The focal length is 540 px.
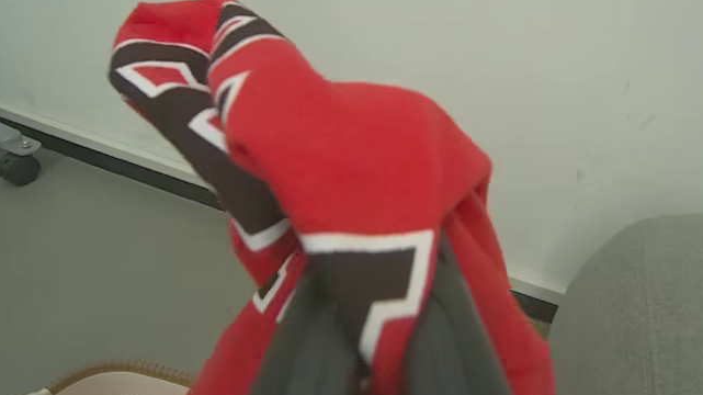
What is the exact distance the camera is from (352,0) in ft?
2.173

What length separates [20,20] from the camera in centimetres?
97.0

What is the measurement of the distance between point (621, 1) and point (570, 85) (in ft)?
0.344

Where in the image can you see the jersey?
(347, 167)

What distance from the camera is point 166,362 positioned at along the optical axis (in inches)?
28.07

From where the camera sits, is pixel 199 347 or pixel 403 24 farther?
pixel 199 347

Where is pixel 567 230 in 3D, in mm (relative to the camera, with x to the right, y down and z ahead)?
(284, 44, 688)

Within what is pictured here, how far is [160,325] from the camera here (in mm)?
762

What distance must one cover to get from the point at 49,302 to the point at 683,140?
84.2cm

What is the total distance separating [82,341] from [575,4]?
2.398 feet

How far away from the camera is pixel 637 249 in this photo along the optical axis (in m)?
0.473

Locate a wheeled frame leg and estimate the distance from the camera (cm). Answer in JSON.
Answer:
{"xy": [11, 161], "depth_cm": 95.9}

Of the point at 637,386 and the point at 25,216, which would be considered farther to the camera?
the point at 25,216

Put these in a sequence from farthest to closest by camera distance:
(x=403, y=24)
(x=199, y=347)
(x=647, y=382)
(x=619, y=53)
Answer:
(x=199, y=347)
(x=403, y=24)
(x=619, y=53)
(x=647, y=382)

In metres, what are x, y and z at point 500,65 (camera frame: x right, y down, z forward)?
(0.177, -0.158, 0.617)

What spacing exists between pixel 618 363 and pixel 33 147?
974 mm

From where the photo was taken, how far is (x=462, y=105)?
665mm

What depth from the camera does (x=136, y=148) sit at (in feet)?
3.269

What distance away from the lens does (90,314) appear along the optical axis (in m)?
0.772
